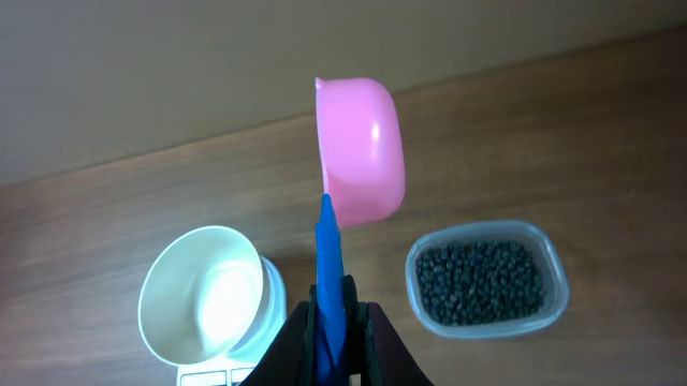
For the bowl near 519,231, is its width over 35 cm? Write 1 for yes and 0 for no.
0
what's the real distance the bowl near 519,231 to the scale near 225,370
40.1 cm
Which has the lower depth value, the bowl near 519,231 or the pink scoop?
the pink scoop
What's the depth to the scale near 225,370?
44.7 cm
